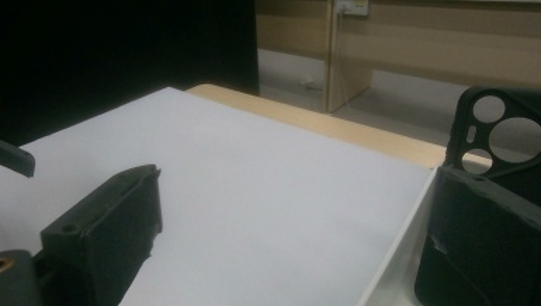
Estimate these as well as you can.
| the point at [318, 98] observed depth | 2.1 m |
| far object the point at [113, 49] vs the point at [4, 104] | the point at [113, 49] |
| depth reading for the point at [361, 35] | 1.6 m |
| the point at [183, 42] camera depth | 1.5 m |
